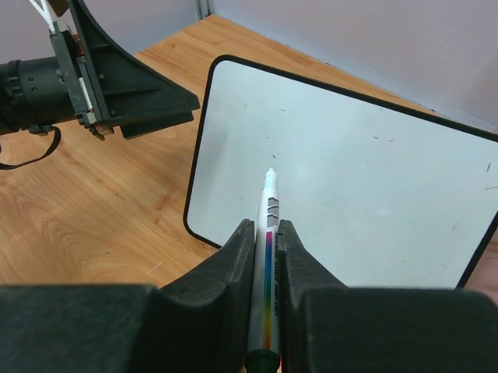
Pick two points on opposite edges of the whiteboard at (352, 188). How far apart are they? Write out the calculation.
Physical size ≈ 29.6 cm
Opposite edges: (197, 143), (492, 230)
Size in pixels = √((492 - 197)² + (230 - 143)²) = 308 px
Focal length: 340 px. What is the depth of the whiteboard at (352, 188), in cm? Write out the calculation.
Distance from the camera = focal length × physical size / size in pixels = 340 × 29.6 / 308 = 32.7 cm
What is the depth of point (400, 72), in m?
0.61
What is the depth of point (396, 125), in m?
0.29
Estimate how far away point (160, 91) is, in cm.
29.2
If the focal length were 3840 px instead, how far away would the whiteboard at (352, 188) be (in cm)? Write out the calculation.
Distance from the camera = focal length × physical size / size in pixels = 3840 × 29.6 / 308 = 369.0 cm
